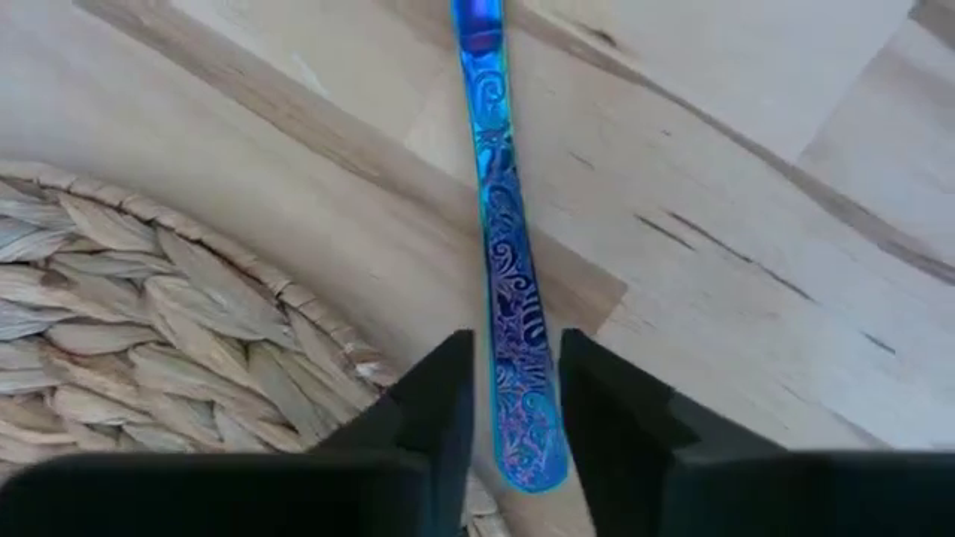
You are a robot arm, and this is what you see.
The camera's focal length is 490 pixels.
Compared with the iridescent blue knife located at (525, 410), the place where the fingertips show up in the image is higher.
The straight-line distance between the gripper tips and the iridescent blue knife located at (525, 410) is 24 mm.
